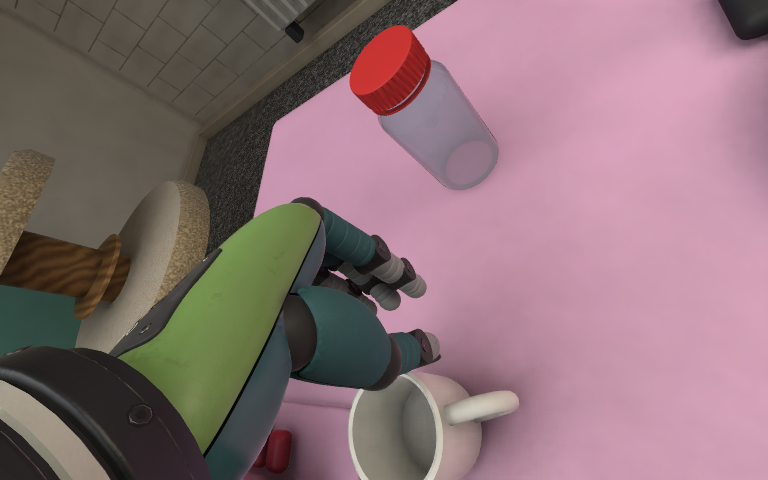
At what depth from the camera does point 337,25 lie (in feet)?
7.138

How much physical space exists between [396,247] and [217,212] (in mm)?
2577

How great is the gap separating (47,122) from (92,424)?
11.338 feet

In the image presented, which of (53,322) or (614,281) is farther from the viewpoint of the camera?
(53,322)

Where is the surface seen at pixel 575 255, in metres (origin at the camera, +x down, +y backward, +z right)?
(0.010, -0.230, 0.129)

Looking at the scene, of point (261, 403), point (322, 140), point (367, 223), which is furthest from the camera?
point (322, 140)

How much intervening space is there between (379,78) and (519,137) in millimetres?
141

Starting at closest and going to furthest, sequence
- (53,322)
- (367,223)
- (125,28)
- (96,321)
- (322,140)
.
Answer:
(367,223), (322,140), (96,321), (53,322), (125,28)

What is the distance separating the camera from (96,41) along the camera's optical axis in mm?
2565

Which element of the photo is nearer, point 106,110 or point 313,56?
point 313,56

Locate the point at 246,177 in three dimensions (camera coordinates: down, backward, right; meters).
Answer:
(-0.449, -2.457, -0.988)

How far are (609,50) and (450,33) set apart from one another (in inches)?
7.19

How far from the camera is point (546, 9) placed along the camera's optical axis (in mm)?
316

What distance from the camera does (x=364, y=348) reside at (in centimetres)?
10.7

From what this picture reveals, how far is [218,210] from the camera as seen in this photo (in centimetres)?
256.8

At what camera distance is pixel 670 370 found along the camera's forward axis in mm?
182

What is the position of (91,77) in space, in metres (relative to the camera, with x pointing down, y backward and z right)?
(-1.285, -2.704, -2.313)

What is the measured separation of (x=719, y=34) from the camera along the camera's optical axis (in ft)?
0.726

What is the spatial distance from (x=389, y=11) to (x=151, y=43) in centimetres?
186.2

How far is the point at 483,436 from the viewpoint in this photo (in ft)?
0.744

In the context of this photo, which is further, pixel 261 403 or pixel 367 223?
pixel 367 223

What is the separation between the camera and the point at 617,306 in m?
0.206

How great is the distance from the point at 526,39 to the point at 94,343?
61.98 inches
